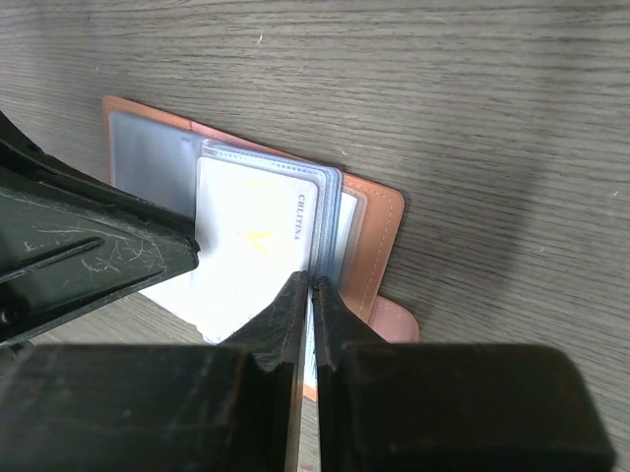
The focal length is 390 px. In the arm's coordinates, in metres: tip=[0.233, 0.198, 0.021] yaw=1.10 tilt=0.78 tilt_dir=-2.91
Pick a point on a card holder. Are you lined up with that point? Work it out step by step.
Card holder: pixel (374, 226)
Going straight down, the gripper lands at: (320, 274)
Gap right in the image: about 0.022 m
Gap up in the image: about 0.025 m
Image right, in the arm's axes = (cos(yaw), sin(yaw)) = (cos(1.10), sin(1.10)) = (0.454, 0.891)
Image up, in the arm's axes = (-sin(yaw), cos(yaw)) = (-0.891, 0.454)
Move = gap right * image right + gap up * image up = 0.022 * (0.454, 0.891) + 0.025 * (-0.891, 0.454) = (-0.012, 0.031) m
Target = tip + move = (0.233, 0.198) + (-0.012, 0.031) = (0.221, 0.229) m
Length of the move = sqrt((-0.012)^2 + 0.031^2) = 0.033 m
Lined up (within 0.02 m)? 0.033 >= 0.02, so no
